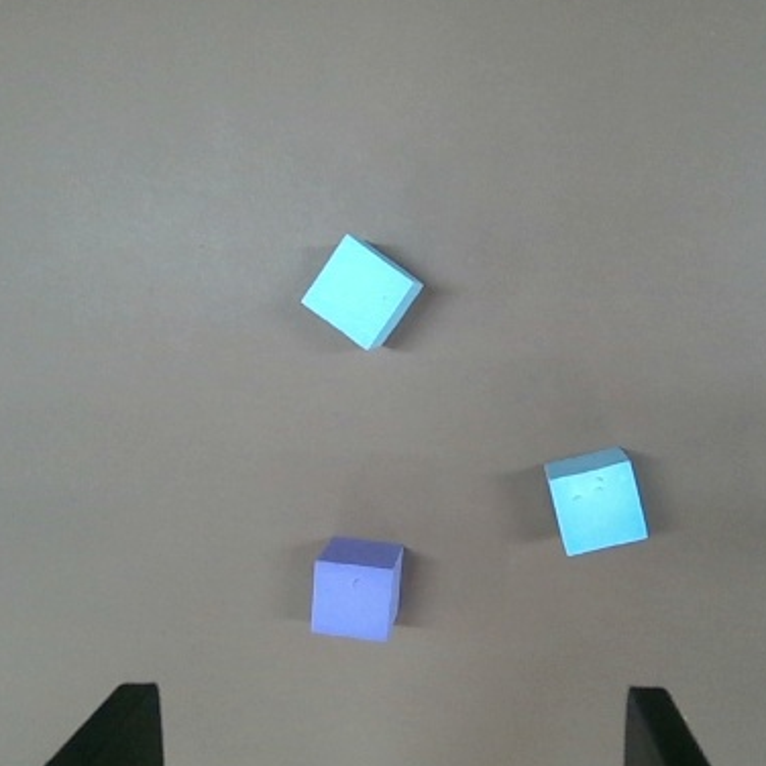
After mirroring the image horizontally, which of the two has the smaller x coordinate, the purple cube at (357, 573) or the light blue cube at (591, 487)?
the light blue cube
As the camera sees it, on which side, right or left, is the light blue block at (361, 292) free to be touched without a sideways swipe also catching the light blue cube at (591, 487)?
left
